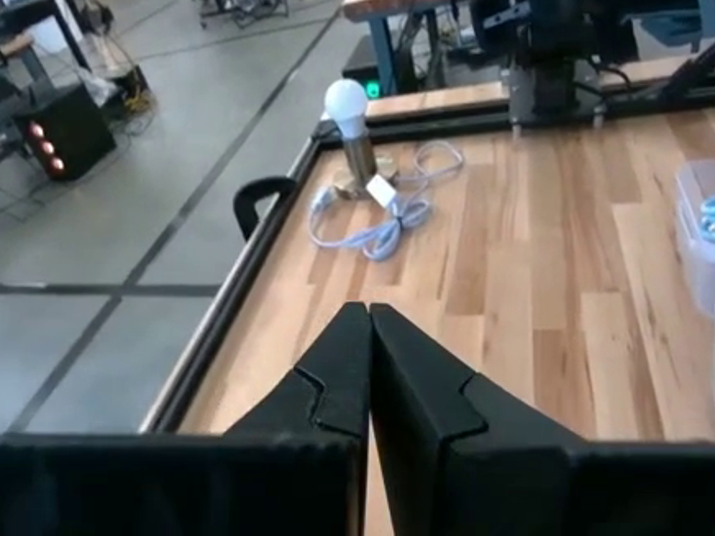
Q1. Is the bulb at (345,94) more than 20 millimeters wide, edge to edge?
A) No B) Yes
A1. B)

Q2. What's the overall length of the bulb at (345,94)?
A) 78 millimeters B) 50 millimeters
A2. A)

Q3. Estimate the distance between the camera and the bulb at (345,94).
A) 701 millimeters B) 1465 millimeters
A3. A)

